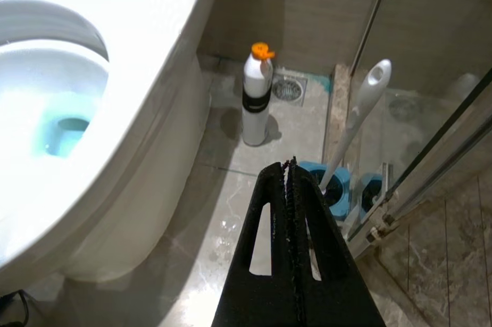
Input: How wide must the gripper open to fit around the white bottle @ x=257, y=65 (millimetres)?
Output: 57 mm.
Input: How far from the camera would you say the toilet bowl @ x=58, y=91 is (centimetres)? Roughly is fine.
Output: 56 cm.
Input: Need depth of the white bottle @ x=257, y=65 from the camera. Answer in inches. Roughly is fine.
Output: 25 in.
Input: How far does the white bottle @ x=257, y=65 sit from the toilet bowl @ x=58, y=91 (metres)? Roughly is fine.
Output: 0.35 m.
